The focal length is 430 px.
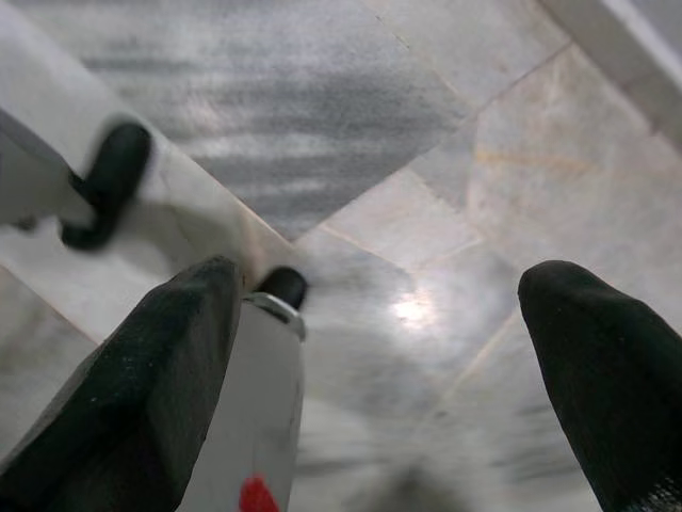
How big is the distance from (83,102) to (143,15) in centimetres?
14.6

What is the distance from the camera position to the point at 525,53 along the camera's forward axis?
61.9 cm

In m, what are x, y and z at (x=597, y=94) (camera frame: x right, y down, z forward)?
(0.378, -0.231, 0.631)

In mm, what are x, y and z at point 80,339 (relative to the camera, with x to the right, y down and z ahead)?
(-378, 128, 626)

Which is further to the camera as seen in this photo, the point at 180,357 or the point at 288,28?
the point at 288,28

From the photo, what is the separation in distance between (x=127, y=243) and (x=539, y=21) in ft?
2.204

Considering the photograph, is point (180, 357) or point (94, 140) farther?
point (94, 140)

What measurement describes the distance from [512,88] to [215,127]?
0.429m

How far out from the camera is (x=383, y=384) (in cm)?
65.3

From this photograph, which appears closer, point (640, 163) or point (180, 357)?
point (180, 357)

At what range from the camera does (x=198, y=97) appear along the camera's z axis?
1.980ft

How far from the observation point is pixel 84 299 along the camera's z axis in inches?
24.40

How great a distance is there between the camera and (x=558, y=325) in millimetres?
84

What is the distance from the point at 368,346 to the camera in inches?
25.44

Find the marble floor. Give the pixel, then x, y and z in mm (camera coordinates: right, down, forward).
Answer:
(352, 118), at (17, -189, 614)

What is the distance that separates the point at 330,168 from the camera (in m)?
0.619

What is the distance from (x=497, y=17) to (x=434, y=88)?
13.4 centimetres

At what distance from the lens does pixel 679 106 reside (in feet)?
1.910
